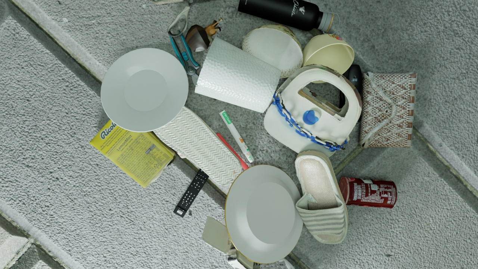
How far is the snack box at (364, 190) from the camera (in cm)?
83.9
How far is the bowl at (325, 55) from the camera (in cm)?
78.0
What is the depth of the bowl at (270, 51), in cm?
77.4
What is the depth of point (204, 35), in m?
0.759
